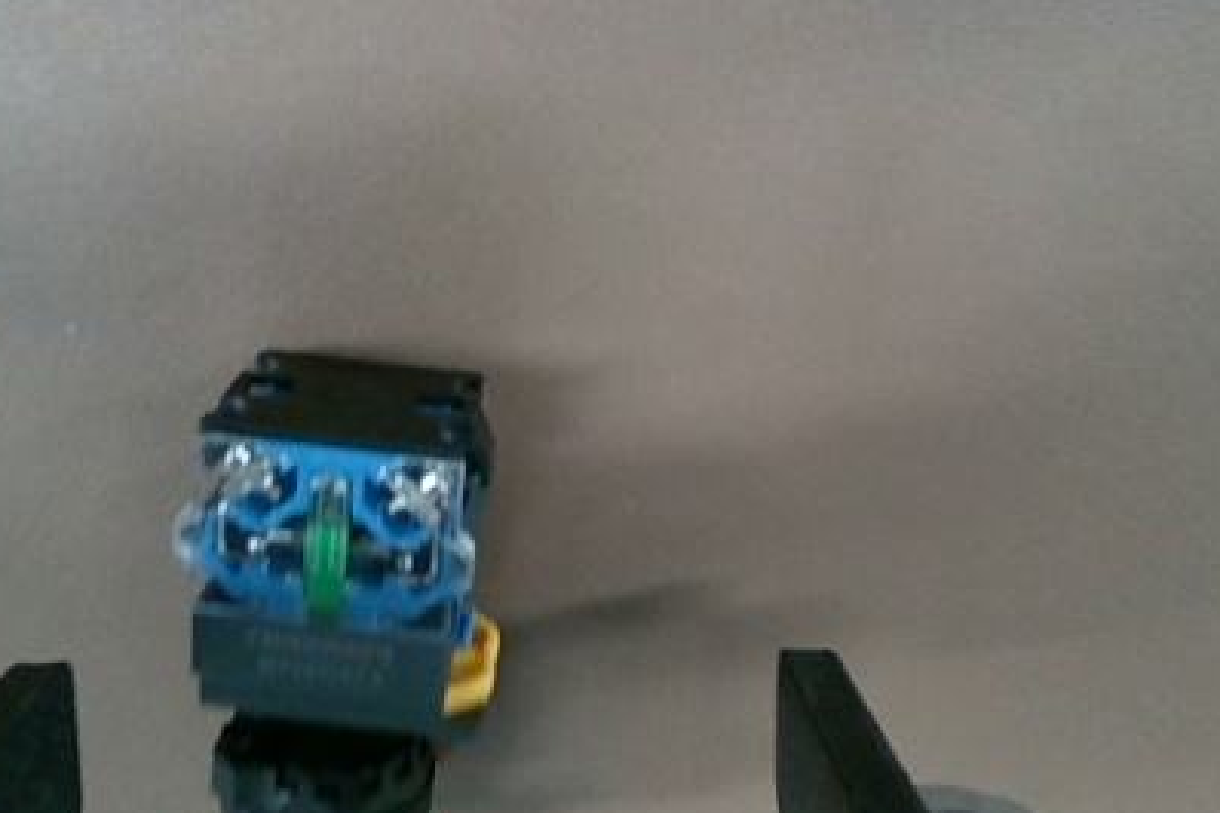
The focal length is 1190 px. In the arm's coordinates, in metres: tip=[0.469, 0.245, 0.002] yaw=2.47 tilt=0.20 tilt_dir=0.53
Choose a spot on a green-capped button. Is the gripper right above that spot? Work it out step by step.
Green-capped button: pixel (332, 627)
Where the gripper would land: (434, 683)
Offset right in the image ≈ -0.009 m
Offset up in the image ≈ 0.022 m
Image right, in the arm's axes = (cos(yaw), sin(yaw)) = (cos(2.47), sin(2.47)) = (-0.783, 0.622)
Image up, in the arm's axes = (-sin(yaw), cos(yaw)) = (-0.622, -0.783)
Move = offset right × image right + offset up × image up = -0.009 × (-0.783, 0.622) + 0.022 × (-0.622, -0.783) = (-0.007, -0.023) m
Target = tip + move = (0.469, 0.245) + (-0.007, -0.023) = (0.462, 0.222) m
Length of the move = √((-0.007)² + (-0.023)²) = 0.024 m
Lined up (within 0.02 m)? 0.024 ≥ 0.02, so no
